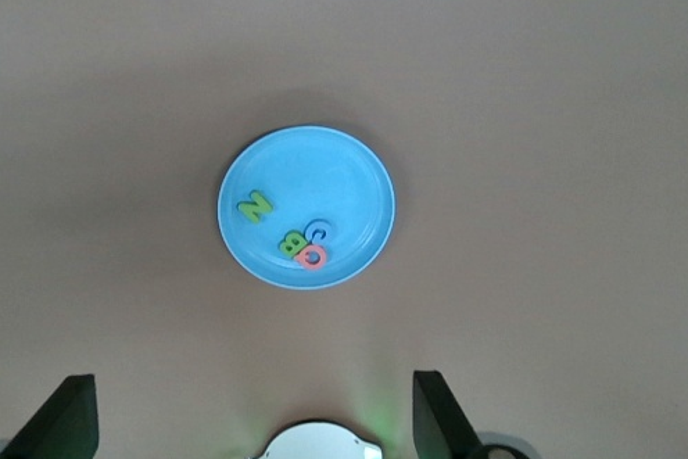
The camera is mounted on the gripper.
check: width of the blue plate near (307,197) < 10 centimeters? No.
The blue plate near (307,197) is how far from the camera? Looks like 61.9 centimeters.
